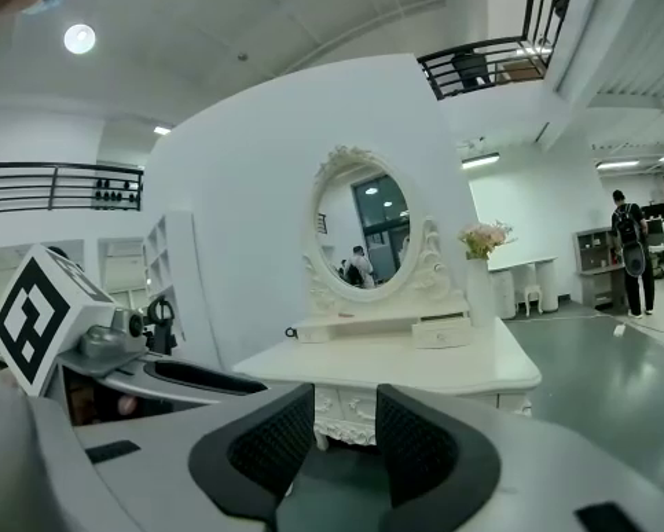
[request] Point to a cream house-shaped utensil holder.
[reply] not in view
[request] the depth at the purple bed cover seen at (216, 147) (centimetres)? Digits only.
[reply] not in this picture
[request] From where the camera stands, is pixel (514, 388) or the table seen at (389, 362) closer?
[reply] pixel (514, 388)
